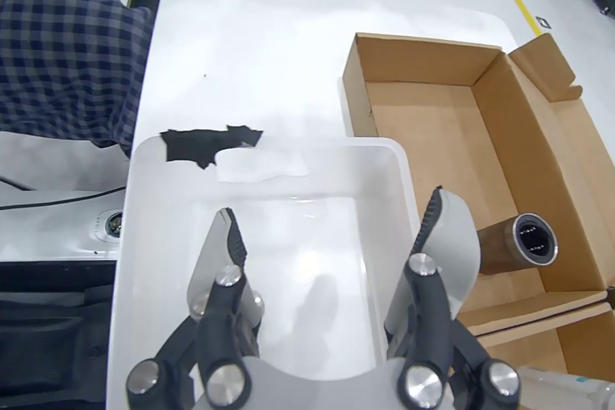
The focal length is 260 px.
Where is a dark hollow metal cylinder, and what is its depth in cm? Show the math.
Position in the image: (516, 245)
Opposite edges: (513, 217), (520, 269)
Apparent size = √((520 − 513)² + (269 − 217)²) = 52 px
True size ≈ 5.0 cm
Distance from the camera = focal length × true size ÷ apparent size = 260 × 5.0 ÷ 52 = 25.0 cm
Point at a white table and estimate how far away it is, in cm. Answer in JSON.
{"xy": [241, 46], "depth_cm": 34.4}
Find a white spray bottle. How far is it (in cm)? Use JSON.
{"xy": [587, 404], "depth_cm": 18.5}
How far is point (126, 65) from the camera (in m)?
0.326
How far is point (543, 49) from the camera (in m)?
0.337
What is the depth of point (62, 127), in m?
0.382
